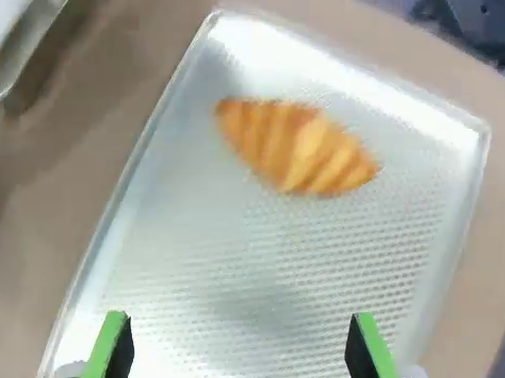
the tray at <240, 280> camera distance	329 mm.
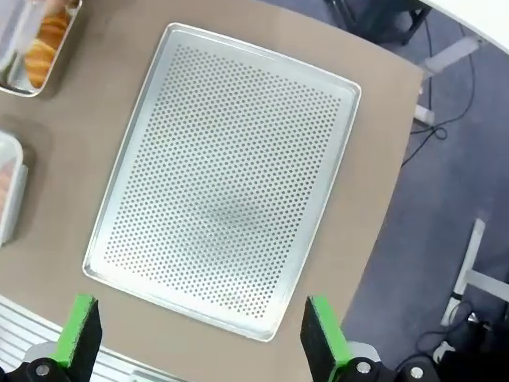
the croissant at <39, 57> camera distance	491 mm.
